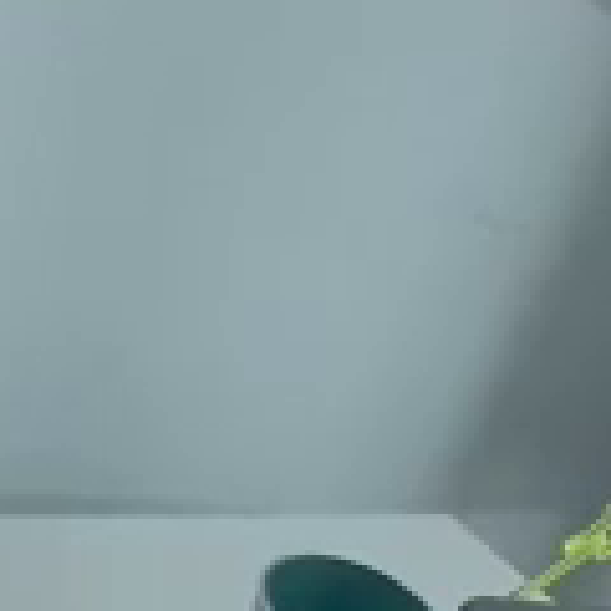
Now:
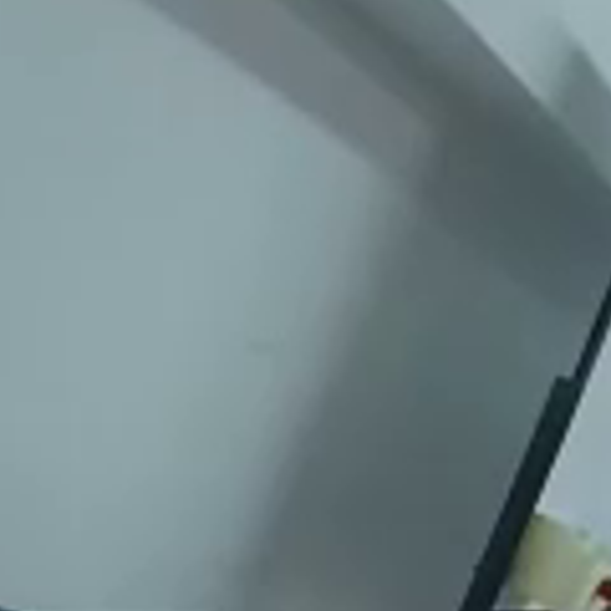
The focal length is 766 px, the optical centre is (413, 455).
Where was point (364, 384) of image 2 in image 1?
[589, 264]
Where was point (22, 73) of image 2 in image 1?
out of view
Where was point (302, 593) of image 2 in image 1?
[514, 478]
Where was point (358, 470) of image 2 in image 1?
[575, 355]
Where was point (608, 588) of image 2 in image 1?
out of view
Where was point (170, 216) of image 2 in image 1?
[411, 77]
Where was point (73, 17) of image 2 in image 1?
out of view
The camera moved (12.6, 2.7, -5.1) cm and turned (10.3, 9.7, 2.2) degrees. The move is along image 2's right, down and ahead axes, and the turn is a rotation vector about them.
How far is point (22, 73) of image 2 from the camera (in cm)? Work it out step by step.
In image 1: out of view, so can't triangulate
Depth by eye ≈ 62.0 cm
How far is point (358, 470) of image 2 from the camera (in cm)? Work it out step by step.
In image 1: (575, 355)
Lens distortion: small
Without the rotation = (575, 355) rotated by (-10.3, -9.7, -2.2) degrees = (441, 491)
Parallax in x = 441 − 358 = 83 px
Pixels from centre = 441 − 413 = 28 px
Depth = (focal length × move right − pixels from centre × move ahead) / parallax = (766 × 12.6 − 28 × (-5.1)) / 83 = (9651.6 − (-142.8)) / 83 = 9794.4 / 83 = 118.0 cm
